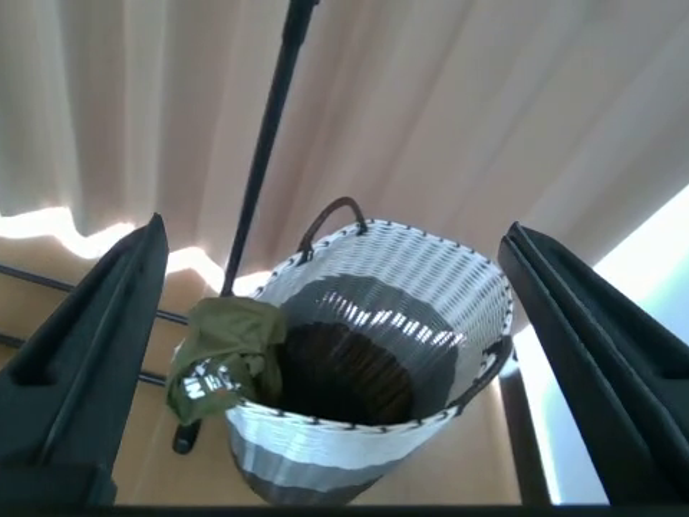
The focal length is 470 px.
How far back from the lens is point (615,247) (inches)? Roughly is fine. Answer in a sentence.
The camera sees point (615,247) at a depth of 44 in.

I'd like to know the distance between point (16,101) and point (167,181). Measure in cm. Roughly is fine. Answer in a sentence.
The distance separating point (16,101) and point (167,181) is roughly 34 cm.

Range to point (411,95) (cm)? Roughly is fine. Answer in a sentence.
The estimated depth of point (411,95) from the camera is 85 cm.

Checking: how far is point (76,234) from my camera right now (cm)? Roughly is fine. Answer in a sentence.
In this image, the depth of point (76,234) is roughly 110 cm.

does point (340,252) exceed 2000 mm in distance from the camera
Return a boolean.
False

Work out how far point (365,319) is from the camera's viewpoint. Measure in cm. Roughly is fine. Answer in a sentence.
Point (365,319) appears at a camera distance of 99 cm.

